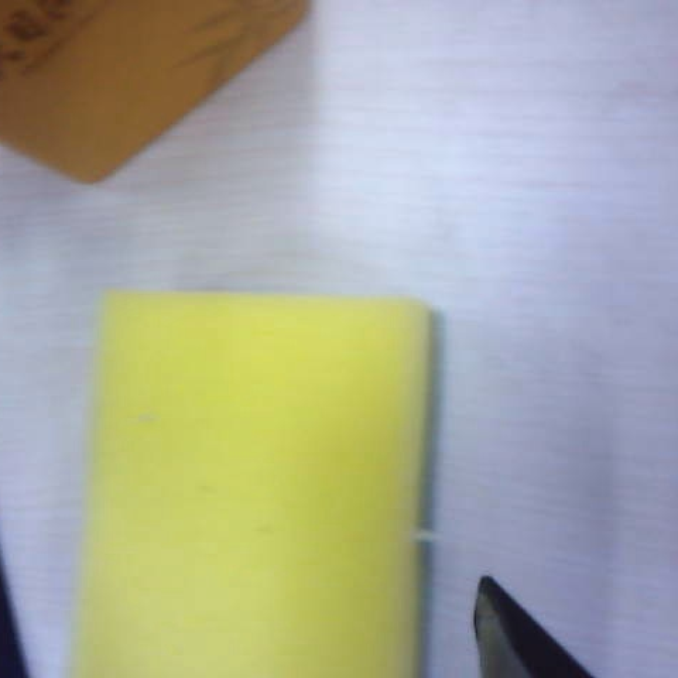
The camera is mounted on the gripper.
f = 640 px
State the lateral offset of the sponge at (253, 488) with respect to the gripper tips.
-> Right 0.003 meters
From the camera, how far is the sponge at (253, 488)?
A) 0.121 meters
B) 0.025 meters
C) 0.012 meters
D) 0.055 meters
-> A)
